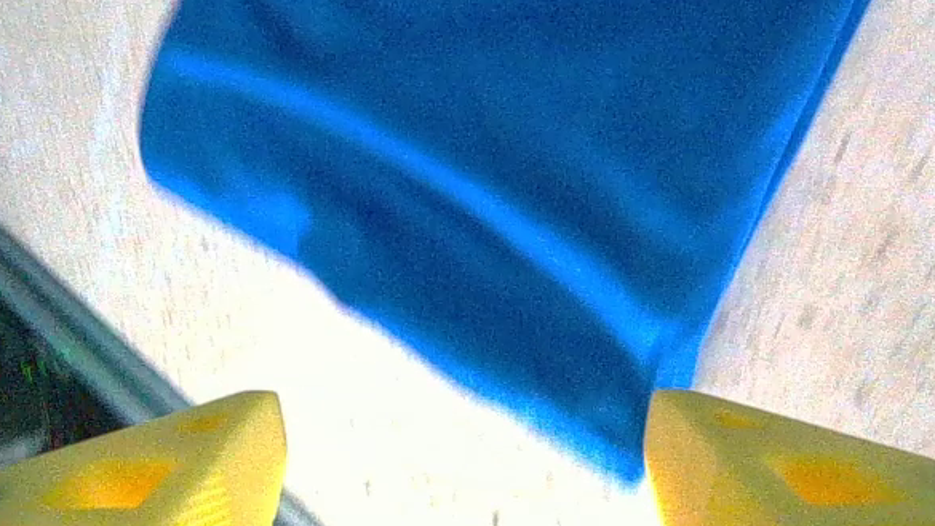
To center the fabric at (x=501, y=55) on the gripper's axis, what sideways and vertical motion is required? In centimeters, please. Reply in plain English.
1.2 cm to the right and 2.3 cm up, roughly.
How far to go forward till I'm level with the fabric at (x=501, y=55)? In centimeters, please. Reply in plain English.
About 12.6 cm.
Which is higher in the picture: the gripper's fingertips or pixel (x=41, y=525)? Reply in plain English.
The gripper's fingertips are higher in the picture.
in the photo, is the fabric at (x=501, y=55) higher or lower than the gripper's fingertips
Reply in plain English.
The fabric at (x=501, y=55) is higher in the photo.
